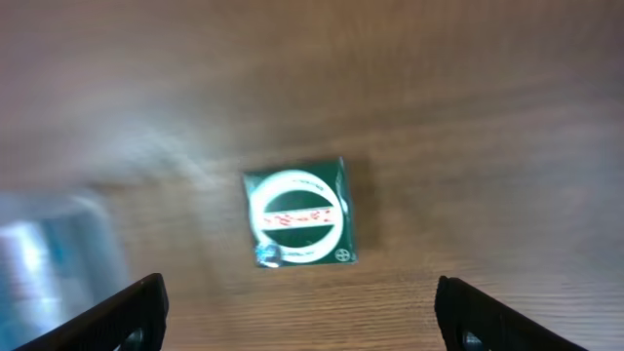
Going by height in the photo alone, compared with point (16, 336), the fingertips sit higher.
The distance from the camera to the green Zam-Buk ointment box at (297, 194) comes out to 7.6 in.
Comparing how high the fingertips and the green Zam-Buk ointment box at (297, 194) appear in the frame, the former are lower.
